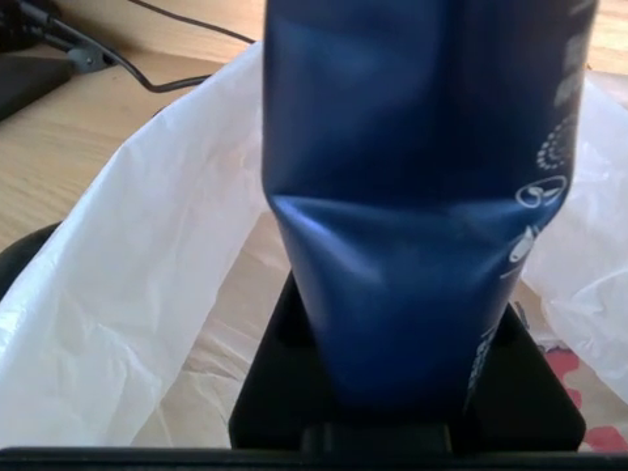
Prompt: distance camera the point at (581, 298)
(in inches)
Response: 6.8in

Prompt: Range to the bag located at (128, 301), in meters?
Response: 0.135m

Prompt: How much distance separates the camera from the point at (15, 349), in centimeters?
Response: 10.2cm

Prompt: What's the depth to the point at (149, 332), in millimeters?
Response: 149mm

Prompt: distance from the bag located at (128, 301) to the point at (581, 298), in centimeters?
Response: 17.4cm

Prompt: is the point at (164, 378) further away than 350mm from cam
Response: No

